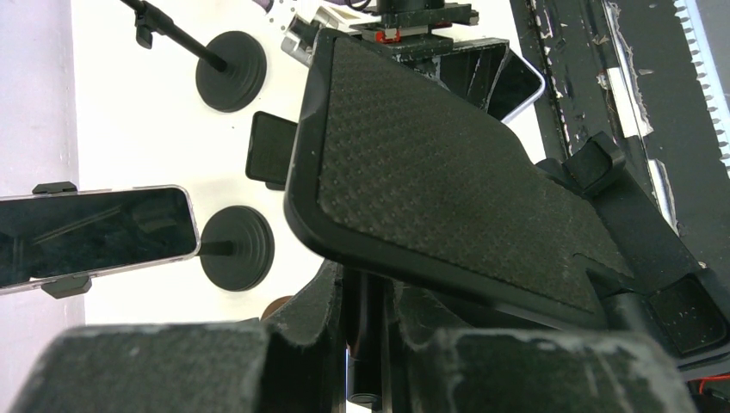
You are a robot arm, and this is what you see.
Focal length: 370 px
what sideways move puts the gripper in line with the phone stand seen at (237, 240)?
Left by 16.8 centimetres.
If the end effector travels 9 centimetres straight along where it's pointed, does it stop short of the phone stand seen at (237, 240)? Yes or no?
Yes.
